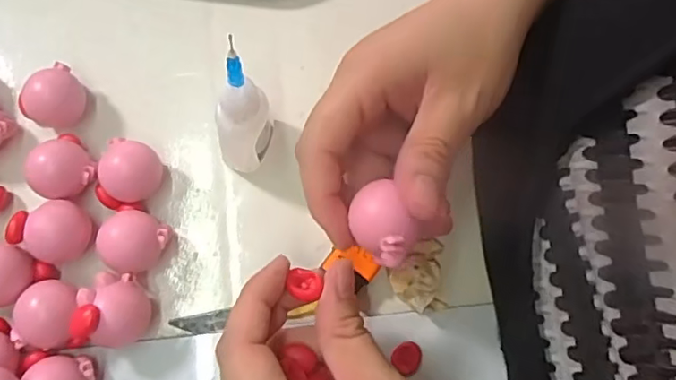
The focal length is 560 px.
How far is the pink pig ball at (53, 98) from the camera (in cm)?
28.4
